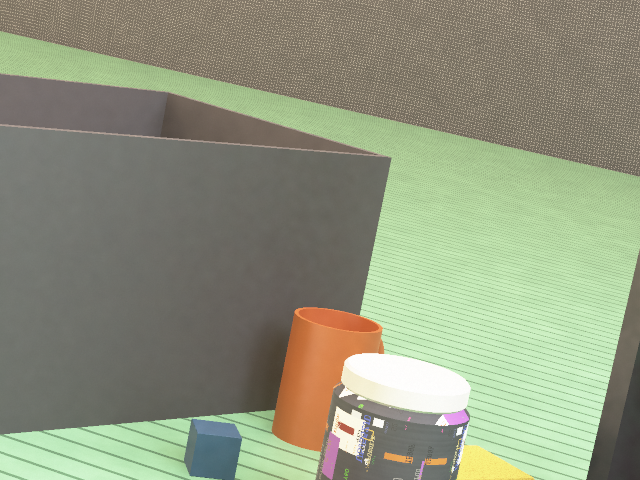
The vector from the spot at column 526, row 169 to the jar located at column 394, row 421 has a length of 2.9 meters.
The spot at column 572, row 246 lies at a distance from the cube located at column 212, row 449 of about 1.6 meters.
The camera sees the mug located at column 318, row 370 at a depth of 1.2 meters.
In camera coordinates, the jar located at column 394, row 421 has a depth of 0.9 meters.
By my estimate, the cube located at column 212, row 449 is 1.1 meters from the camera.
The z-distance from the camera to the spot at column 291, row 425 is 1.2 meters.
